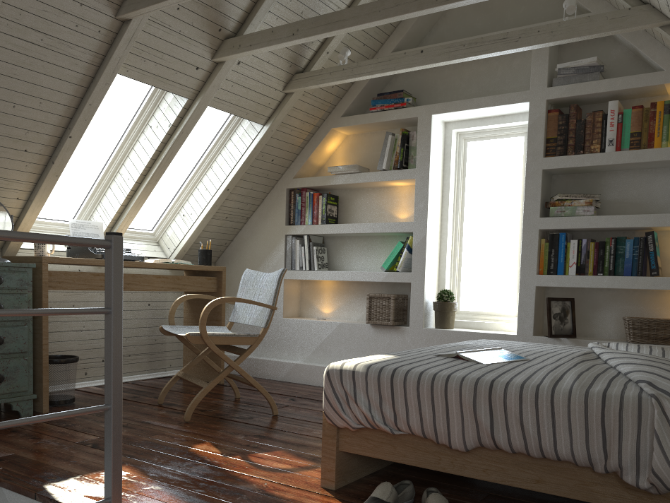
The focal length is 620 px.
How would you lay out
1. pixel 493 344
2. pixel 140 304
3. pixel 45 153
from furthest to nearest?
pixel 140 304
pixel 45 153
pixel 493 344

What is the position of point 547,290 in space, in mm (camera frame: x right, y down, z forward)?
(1266, 230, 3694)

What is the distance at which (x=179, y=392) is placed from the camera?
384 centimetres

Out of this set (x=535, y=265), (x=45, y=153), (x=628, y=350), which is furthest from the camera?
(x=535, y=265)

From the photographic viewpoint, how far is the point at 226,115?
4.21 m

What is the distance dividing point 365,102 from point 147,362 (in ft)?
7.73

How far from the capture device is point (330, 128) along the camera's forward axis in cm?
440

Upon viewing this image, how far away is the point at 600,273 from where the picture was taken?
3.39 m

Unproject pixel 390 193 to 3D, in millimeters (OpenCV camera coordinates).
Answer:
(382, -392, 4333)

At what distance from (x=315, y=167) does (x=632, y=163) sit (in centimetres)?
214

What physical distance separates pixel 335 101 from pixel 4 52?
210 cm

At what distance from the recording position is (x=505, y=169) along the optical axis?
406cm

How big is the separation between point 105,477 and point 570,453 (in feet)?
4.04

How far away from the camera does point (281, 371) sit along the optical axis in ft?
14.5

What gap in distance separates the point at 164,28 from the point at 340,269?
2007 millimetres

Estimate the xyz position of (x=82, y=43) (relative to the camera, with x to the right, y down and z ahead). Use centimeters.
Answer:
(-114, -93, 296)

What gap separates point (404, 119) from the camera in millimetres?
4108

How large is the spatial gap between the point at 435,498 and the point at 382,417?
30cm

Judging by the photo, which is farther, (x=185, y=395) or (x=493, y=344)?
(x=185, y=395)

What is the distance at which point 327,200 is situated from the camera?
14.5 ft

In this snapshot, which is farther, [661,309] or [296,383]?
[296,383]

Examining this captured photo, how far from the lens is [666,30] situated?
2.84 meters

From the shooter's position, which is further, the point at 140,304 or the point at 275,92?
the point at 140,304
